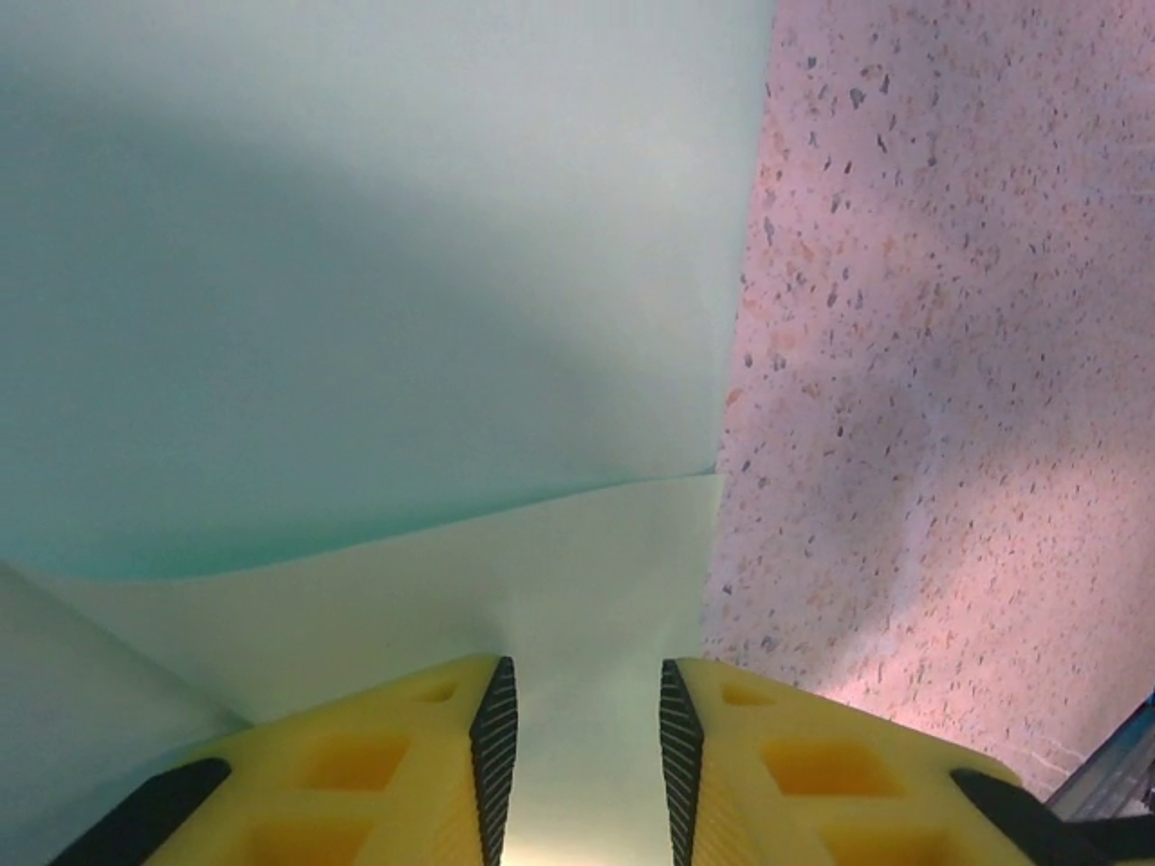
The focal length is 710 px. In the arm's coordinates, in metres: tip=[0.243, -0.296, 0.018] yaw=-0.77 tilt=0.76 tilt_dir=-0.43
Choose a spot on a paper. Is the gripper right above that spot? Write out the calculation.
Paper: pixel (580, 585)
Spot straight below the gripper: (543, 661)
Offset right in the image ≈ 0.007 m
Offset up in the image ≈ 0.009 m
Image right, in the arm's axes = (cos(yaw), sin(yaw)) = (cos(-0.77), sin(-0.77)) = (0.718, -0.696)
Image up, in the arm's axes = (-sin(yaw), cos(yaw)) = (0.696, 0.718)
Move = offset right × image right + offset up × image up = 0.007 × (0.718, -0.696) + 0.009 × (0.696, 0.718) = (0.011, 0.002) m
New position = tip + move = (0.243, -0.296) + (0.011, 0.002) = (0.254, -0.294) m
Length of the move = √(0.011² + 0.002²) = 0.011 m
Lined up (within 0.02 m)? 0.011 < 0.02, so yes
